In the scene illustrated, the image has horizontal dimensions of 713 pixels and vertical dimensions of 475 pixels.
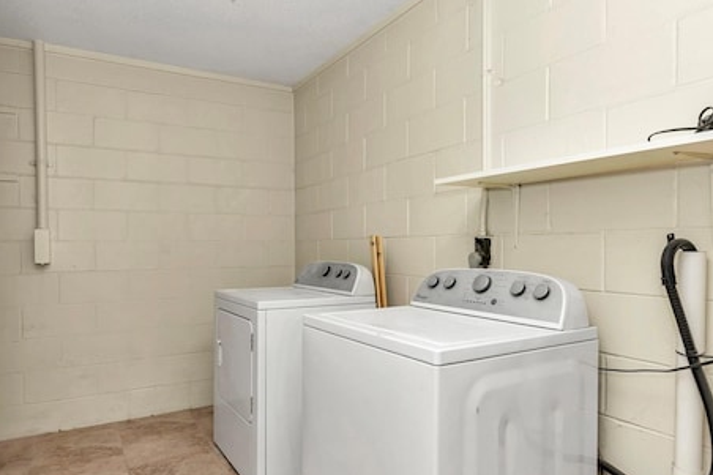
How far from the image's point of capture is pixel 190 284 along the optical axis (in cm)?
309

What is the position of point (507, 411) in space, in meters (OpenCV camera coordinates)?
(0.38, 0.44, 1.22)

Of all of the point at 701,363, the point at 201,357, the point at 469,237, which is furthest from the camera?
the point at 201,357

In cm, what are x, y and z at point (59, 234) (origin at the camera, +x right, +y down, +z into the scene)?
(-180, -2, 269)

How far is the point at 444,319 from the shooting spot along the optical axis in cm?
158

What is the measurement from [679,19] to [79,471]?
9.83 ft

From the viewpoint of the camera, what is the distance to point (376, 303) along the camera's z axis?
2.42 metres

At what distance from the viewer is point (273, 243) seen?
342 centimetres

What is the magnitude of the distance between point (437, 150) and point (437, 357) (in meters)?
1.32

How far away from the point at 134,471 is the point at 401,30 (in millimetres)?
2589

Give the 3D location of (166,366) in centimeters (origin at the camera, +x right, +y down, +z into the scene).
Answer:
(-127, 86, 299)

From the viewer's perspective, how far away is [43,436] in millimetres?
2578

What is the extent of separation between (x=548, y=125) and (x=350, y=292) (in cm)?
115

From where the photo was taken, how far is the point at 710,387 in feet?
4.32

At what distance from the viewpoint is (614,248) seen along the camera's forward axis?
1.55 m

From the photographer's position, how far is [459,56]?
2.10m

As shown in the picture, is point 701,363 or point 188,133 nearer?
point 701,363

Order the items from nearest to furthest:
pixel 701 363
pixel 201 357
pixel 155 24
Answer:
pixel 701 363
pixel 155 24
pixel 201 357

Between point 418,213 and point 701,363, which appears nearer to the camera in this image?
point 701,363

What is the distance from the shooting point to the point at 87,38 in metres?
2.63

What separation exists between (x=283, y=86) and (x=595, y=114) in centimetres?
240

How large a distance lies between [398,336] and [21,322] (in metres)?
2.48

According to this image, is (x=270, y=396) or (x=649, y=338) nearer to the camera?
(x=649, y=338)
